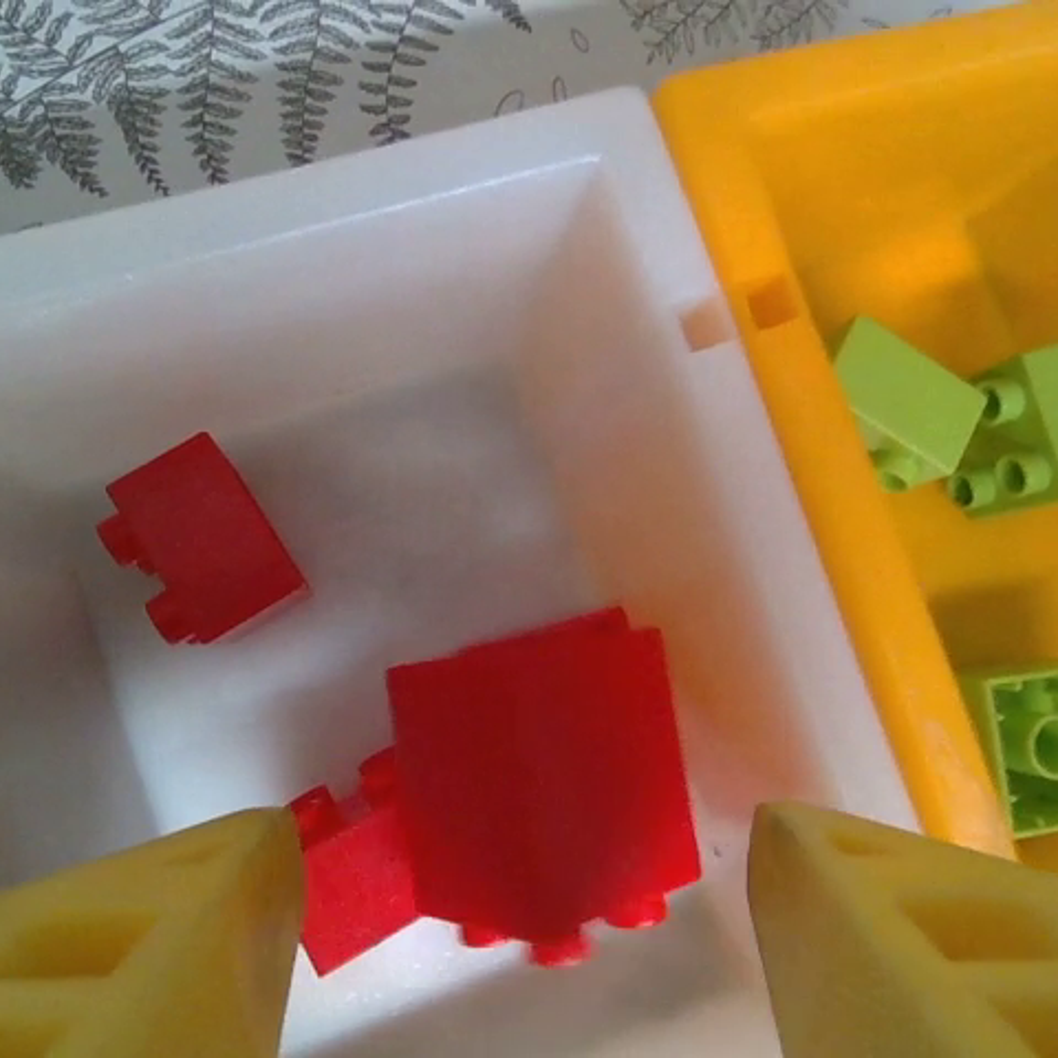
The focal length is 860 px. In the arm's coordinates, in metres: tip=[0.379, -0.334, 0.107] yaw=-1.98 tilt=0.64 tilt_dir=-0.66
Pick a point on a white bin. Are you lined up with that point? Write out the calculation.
White bin: at (239, 221)
Spot straight below the gripper: (487, 804)
Offset right in the image ≈ -0.034 m
Offset up in the image ≈ 0.075 m
Image right, in the arm's axes = (cos(yaw), sin(yaw)) = (cos(-1.98), sin(-1.98)) = (-0.398, -0.917)
Image up, in the arm's axes = (-sin(yaw), cos(yaw)) = (0.917, -0.398)
Move = offset right * image right + offset up * image up = -0.034 * (-0.398, -0.917) + 0.075 * (0.917, -0.398) = (0.082, 0.001) m
Target = tip + move = (0.379, -0.334) + (0.082, 0.001) = (0.461, -0.333) m
Length of the move = sqrt(0.082^2 + 0.001^2) = 0.082 m
Lined up (within 0.02 m)? 0.082 >= 0.02, so no
